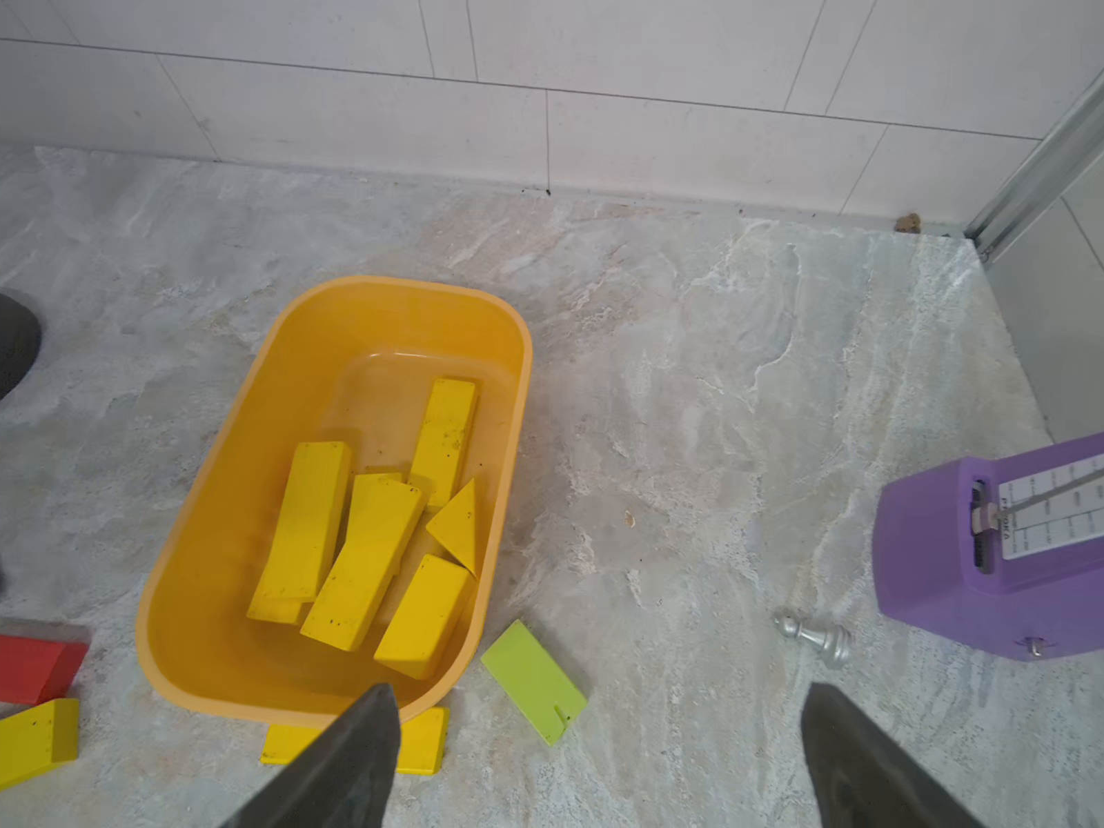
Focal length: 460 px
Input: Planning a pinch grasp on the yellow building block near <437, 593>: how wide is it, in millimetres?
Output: 33
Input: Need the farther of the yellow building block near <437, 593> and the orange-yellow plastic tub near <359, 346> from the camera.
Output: orange-yellow plastic tub
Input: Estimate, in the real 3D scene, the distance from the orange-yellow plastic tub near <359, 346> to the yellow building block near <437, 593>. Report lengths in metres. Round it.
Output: 0.19
